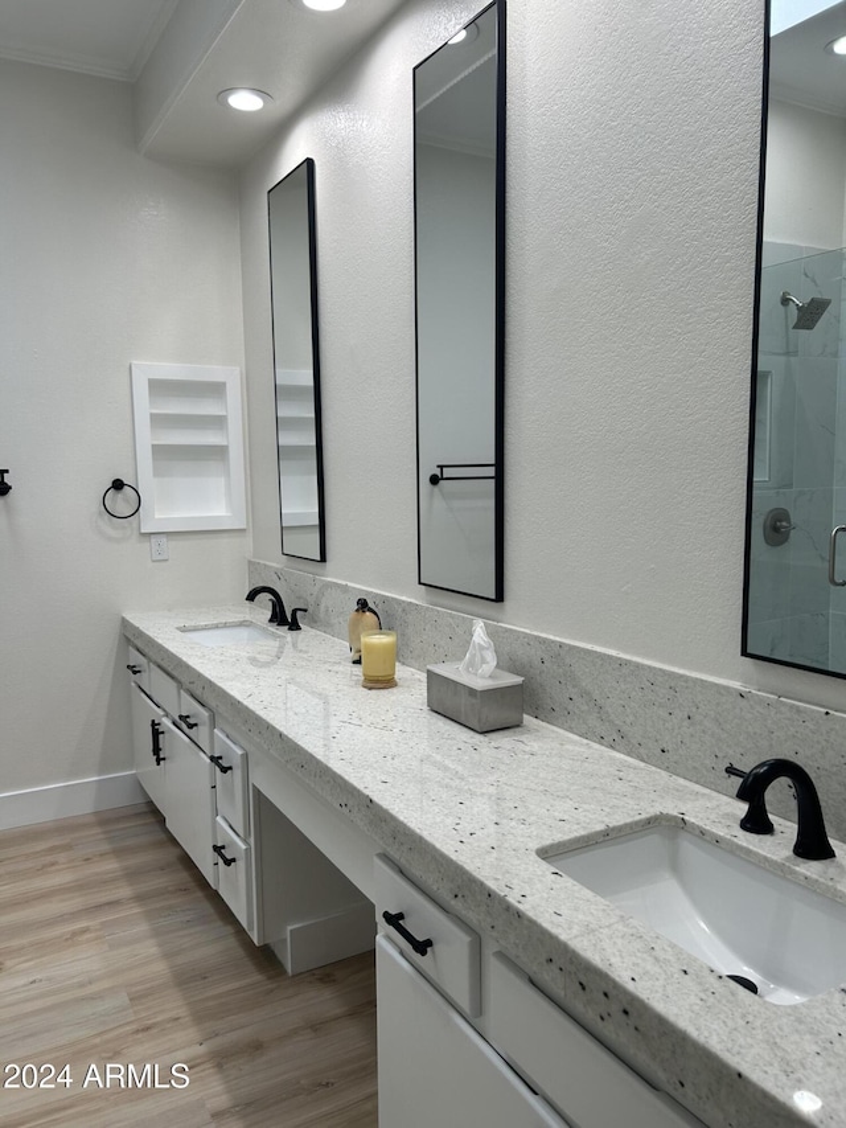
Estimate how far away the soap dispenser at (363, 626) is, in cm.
234.6
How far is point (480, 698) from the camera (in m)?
1.706
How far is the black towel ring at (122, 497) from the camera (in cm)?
323.4
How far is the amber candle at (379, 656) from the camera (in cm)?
206.4
